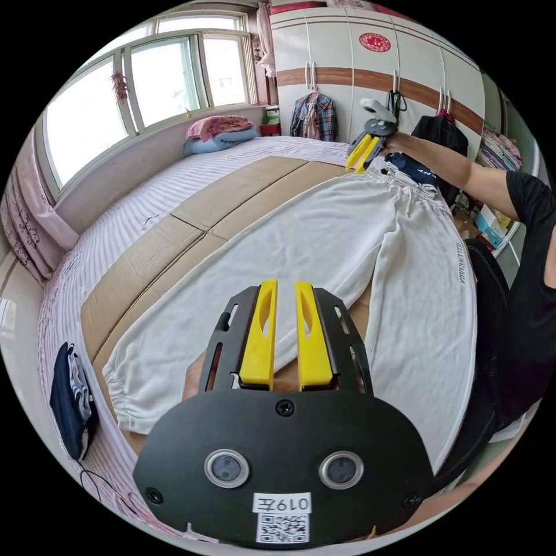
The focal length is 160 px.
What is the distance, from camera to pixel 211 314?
38.9cm

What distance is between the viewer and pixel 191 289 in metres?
0.433

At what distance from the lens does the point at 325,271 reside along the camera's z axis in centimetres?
43.4

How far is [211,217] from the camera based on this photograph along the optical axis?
2.051 ft

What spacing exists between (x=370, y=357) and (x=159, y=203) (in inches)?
54.12

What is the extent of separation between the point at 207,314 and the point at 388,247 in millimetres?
535

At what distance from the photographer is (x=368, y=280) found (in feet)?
1.300

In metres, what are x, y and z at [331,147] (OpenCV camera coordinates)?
(0.549, -1.423, 1.323)

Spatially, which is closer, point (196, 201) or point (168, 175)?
point (196, 201)

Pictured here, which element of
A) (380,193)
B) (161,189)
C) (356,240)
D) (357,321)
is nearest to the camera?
(357,321)

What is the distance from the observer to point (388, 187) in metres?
0.667

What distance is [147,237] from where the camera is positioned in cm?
61.0

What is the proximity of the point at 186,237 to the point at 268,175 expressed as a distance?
1.984ft

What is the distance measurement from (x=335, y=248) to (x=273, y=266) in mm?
198

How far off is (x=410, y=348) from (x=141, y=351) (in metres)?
0.689

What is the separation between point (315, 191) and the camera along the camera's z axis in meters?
0.673

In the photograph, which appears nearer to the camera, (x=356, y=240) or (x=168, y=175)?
(x=356, y=240)

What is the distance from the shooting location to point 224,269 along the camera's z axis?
46.3 cm

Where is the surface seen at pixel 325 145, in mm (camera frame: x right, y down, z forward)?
(509, -1537, 1396)

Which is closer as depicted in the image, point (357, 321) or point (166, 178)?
point (357, 321)

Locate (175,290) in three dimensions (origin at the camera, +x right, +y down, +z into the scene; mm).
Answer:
(-313, 23, 433)

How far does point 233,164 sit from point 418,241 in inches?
53.75

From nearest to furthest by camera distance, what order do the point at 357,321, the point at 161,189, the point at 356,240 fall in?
1. the point at 357,321
2. the point at 356,240
3. the point at 161,189
